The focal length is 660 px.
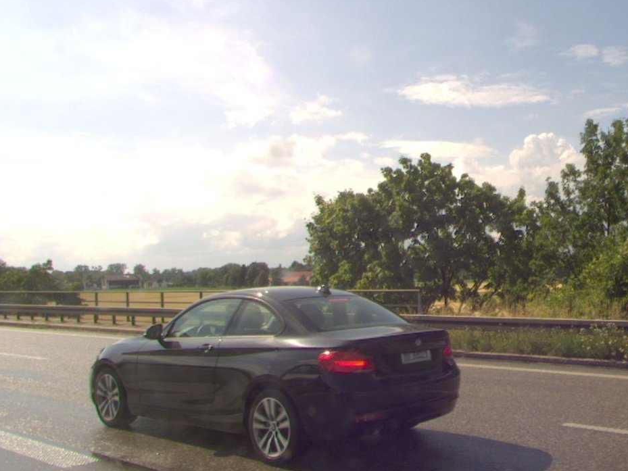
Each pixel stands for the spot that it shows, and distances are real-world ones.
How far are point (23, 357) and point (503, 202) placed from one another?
18.1 m

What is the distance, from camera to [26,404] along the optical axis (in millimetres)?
9042

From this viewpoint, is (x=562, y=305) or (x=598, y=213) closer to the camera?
(x=562, y=305)

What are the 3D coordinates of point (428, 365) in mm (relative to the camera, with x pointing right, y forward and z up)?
(943, 5338, -1028)

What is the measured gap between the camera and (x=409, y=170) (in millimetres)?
25791

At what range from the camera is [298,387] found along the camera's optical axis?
5.77m

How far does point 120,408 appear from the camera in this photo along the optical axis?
24.2 ft

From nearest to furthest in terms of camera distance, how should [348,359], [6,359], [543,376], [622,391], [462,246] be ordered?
[348,359]
[622,391]
[543,376]
[6,359]
[462,246]

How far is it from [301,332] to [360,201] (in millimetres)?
19610

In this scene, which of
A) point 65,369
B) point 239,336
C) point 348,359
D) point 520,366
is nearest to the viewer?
point 348,359

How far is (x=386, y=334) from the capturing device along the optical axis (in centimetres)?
520

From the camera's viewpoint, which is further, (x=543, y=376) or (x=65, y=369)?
(x=65, y=369)

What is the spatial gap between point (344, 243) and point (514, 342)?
13.3m

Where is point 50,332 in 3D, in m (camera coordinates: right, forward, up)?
(-8.20, 23.06, -3.05)

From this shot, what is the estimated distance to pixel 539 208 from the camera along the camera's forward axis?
2112cm

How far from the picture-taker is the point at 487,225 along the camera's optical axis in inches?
1043

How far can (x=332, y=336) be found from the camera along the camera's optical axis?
515 centimetres

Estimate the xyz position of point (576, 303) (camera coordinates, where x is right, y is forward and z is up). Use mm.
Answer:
(7161, 17184, -1760)

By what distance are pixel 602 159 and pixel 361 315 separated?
625 inches

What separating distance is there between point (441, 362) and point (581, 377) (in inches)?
213

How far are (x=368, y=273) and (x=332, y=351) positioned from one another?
19490 millimetres

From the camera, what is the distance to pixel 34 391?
33.5 feet

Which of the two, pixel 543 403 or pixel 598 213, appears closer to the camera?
pixel 543 403
